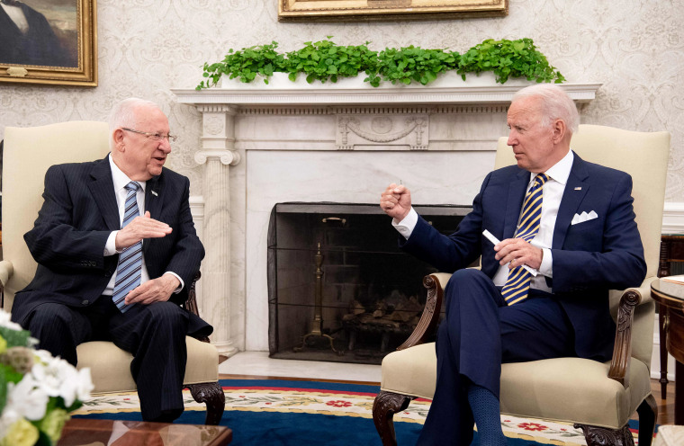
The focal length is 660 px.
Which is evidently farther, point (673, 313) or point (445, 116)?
point (445, 116)

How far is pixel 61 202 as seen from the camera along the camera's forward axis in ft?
8.11

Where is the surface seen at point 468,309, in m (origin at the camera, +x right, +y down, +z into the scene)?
(0.37, 0.26, 1.95)

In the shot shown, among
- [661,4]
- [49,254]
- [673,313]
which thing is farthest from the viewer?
[661,4]

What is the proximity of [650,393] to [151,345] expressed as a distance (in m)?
1.66

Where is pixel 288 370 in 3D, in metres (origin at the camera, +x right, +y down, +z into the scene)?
(-0.31, 0.87, 3.88)

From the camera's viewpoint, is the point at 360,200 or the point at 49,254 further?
the point at 360,200

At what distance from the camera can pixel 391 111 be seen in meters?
4.02

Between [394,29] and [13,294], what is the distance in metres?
2.71

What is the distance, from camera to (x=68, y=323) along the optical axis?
2139mm

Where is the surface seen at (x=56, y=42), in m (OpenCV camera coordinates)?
(-1.90, -1.20, 4.39)

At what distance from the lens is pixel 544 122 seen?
2.37 metres

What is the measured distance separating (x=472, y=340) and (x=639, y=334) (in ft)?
2.19

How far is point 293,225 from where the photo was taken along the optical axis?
4285 millimetres

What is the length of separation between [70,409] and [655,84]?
3791 millimetres

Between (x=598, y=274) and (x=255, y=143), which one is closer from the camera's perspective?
(x=598, y=274)

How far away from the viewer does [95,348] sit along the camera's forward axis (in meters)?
2.19

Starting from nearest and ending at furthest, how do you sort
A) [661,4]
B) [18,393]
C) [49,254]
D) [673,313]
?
[18,393] → [673,313] → [49,254] → [661,4]

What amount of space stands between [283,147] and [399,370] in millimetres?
2397

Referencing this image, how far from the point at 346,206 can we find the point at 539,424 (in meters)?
1.74

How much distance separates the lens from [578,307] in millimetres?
2119

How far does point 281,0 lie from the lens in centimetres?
420

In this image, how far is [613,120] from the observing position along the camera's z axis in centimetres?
391
